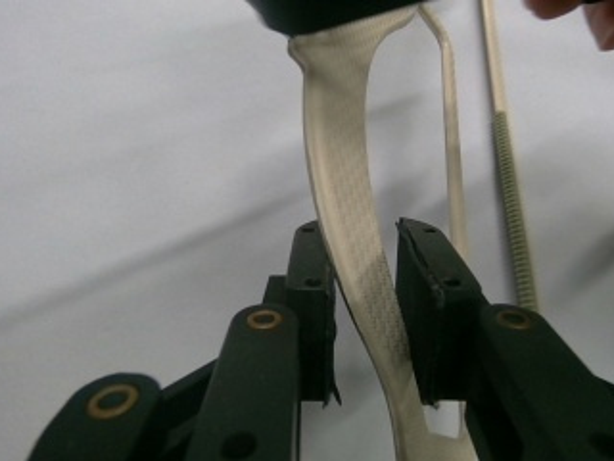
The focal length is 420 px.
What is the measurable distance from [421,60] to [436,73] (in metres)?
0.011

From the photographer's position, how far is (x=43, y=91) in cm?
14.9

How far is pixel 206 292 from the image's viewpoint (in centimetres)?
13.0

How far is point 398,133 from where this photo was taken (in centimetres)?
18.1

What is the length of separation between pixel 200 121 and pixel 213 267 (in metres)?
0.060

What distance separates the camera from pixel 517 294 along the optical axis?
0.155 m

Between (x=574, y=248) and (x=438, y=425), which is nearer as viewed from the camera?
(x=438, y=425)

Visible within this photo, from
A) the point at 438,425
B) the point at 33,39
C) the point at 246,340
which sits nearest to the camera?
the point at 246,340

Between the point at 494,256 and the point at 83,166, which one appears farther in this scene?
the point at 494,256

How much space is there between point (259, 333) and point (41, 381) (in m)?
0.078

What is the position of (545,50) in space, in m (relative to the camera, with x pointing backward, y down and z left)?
(-0.243, -0.108, -0.144)

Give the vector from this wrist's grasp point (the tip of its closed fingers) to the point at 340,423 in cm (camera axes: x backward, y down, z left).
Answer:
(-0.9, 5.0, 0.5)

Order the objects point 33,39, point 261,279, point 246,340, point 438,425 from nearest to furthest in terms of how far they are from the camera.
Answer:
point 246,340, point 438,425, point 261,279, point 33,39

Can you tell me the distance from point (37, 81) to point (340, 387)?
0.488 ft

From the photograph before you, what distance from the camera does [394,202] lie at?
163 mm

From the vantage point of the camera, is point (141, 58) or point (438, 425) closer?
point (438, 425)

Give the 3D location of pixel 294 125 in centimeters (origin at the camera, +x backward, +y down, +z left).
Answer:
(-16.9, -4.3, 0.5)

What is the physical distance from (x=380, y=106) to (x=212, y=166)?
0.083 m

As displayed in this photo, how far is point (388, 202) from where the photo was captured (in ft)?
0.534

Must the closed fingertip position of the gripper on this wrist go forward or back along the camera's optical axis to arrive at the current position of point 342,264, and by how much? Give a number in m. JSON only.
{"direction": "back", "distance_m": 0.029}

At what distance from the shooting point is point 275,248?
142mm

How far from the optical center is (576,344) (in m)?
0.152

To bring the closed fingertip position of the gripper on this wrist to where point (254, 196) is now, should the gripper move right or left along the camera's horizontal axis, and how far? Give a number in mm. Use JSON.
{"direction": "left", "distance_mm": 33}

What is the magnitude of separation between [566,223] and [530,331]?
14.0 cm

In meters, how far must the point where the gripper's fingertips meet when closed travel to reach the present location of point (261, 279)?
0.039

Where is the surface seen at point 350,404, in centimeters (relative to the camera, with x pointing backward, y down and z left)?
(-12.4, 5.2, -1.3)

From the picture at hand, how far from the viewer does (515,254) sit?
0.163m
